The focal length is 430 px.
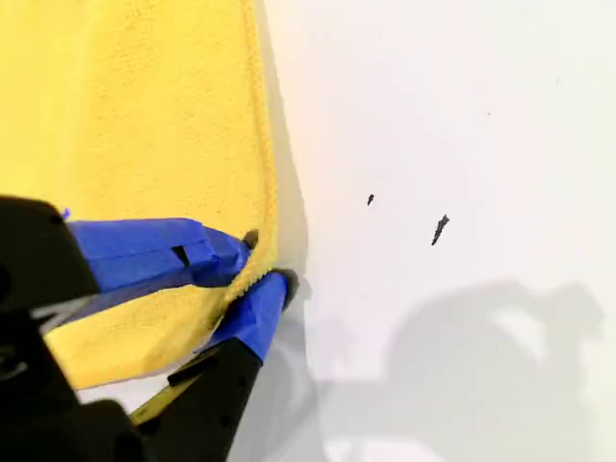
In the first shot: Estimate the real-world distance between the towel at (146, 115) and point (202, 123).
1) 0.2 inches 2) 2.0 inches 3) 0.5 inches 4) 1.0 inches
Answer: 4
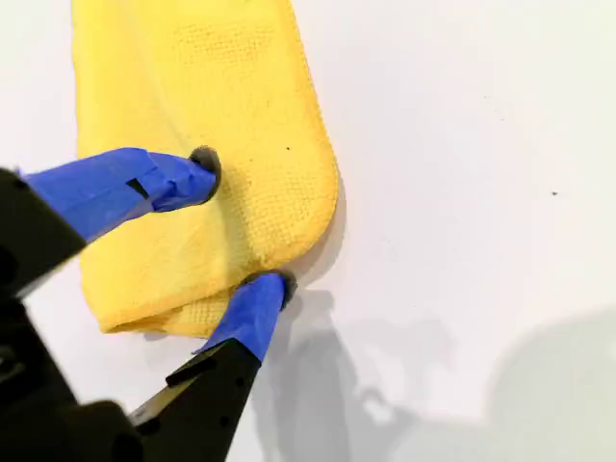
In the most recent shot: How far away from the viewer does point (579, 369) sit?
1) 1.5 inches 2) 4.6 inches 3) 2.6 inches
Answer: 2
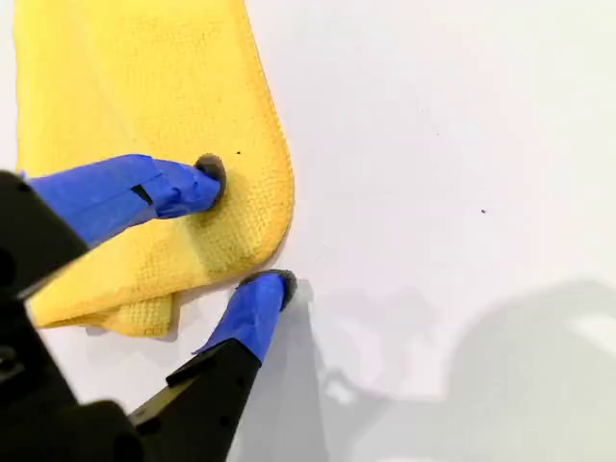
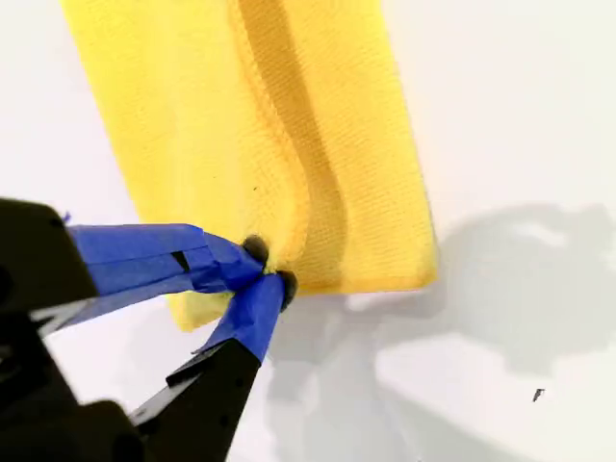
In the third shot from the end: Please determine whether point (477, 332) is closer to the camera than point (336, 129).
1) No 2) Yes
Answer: 2
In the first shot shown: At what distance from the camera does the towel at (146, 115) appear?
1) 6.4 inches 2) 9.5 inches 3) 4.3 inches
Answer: 1
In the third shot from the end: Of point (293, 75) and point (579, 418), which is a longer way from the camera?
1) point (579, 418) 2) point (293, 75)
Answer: 2
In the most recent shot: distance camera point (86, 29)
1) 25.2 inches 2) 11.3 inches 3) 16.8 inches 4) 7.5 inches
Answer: 4
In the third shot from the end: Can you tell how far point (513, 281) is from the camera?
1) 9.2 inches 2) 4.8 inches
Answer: 2
